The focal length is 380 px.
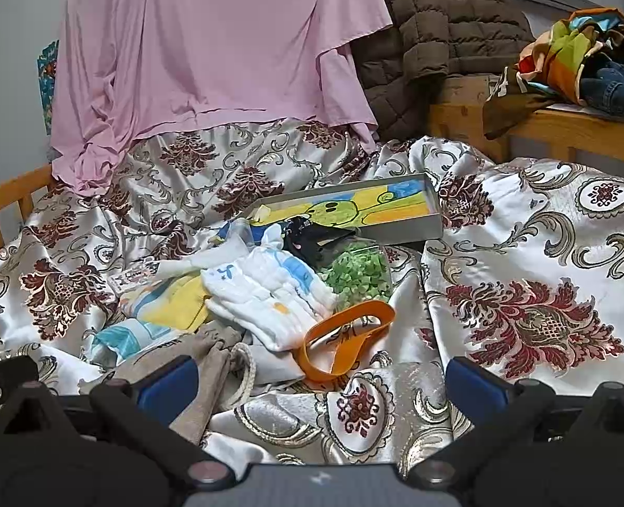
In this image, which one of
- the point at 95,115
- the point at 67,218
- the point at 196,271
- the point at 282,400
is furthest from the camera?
the point at 95,115

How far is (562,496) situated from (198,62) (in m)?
1.385

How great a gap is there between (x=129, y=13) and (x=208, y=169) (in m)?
0.805

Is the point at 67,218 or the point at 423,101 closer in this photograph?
the point at 67,218

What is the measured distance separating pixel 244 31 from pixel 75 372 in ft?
4.163

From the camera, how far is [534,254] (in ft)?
1.373

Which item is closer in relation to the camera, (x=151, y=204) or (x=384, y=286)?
(x=384, y=286)

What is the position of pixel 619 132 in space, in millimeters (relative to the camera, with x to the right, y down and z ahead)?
(439, -179, 404)

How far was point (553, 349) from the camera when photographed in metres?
0.278

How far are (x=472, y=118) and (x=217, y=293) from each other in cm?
70.3

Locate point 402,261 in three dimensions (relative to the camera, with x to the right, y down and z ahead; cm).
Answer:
(11.8, 1.0, 49.5)

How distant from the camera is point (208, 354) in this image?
305 millimetres

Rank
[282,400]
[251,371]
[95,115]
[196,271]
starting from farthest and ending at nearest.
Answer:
1. [95,115]
2. [196,271]
3. [251,371]
4. [282,400]

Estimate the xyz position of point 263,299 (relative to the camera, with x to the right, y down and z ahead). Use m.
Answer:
(-0.047, 0.044, 0.368)

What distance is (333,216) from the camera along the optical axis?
27.58 inches

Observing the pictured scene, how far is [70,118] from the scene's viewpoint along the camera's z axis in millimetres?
1149

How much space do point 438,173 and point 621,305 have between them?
1.677 ft

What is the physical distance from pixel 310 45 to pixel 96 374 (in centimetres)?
125.5

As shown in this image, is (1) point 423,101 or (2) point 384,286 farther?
(1) point 423,101

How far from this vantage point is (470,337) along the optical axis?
0.337 metres

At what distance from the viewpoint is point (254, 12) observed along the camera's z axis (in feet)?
3.849

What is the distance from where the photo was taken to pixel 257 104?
120.0 cm

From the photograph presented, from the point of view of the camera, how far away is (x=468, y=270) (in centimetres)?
43.8
